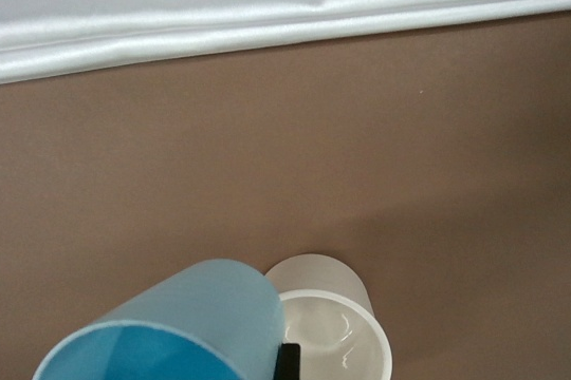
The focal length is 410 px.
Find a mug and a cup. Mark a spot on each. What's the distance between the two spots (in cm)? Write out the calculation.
Mug: pixel (331, 329), depth ≈ 30.6 cm
Cup: pixel (162, 357), depth ≈ 17.9 cm
Gap in the image plane ≈ 8.6 cm
Depth gap = 30.6 − 17.9 = 12.7 cm
Straight-line distance = √(gap in the image plane² + depth gap²) = √(8.6² + 12.7²) = 15.3 cm
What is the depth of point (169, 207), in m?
0.303
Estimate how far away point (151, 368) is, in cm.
17.4
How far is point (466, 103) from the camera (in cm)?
27.7
